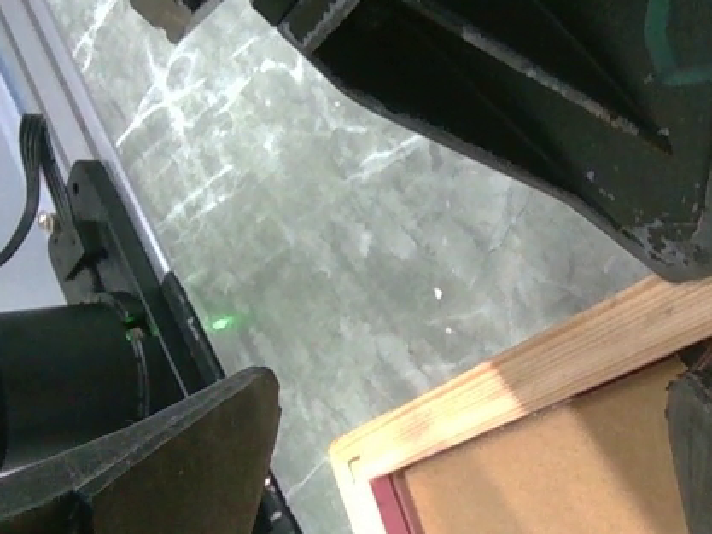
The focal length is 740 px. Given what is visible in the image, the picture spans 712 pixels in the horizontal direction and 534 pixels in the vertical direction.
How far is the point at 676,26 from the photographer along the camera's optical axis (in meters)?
0.09

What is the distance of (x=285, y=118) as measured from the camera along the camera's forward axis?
264mm

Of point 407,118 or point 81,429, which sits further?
point 81,429

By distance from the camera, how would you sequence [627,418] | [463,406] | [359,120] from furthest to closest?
[359,120] → [463,406] → [627,418]

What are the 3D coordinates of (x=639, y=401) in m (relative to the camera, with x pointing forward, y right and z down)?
(0.152, 0.061, 0.029)

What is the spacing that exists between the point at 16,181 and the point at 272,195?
25.0 centimetres

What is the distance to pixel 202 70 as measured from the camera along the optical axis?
305mm

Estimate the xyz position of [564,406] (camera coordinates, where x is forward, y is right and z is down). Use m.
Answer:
(0.168, 0.049, 0.033)

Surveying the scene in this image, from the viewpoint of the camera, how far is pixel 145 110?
34.4 cm

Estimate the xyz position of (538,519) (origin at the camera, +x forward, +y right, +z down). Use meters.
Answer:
(0.176, 0.045, 0.062)

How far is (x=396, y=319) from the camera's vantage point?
22.7 centimetres

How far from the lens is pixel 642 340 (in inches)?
5.48

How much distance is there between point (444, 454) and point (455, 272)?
0.05 meters

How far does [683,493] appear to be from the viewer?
4.96 inches

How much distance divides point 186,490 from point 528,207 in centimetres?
11.0

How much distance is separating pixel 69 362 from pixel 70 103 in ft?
0.50

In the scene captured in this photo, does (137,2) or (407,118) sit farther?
(407,118)

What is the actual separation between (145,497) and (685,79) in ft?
0.29

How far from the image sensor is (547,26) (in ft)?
0.32

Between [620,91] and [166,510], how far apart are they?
0.280ft

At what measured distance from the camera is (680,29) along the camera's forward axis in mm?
87

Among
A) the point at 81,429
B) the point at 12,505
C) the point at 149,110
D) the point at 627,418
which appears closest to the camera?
the point at 12,505

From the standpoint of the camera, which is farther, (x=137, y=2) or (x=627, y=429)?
(x=627, y=429)
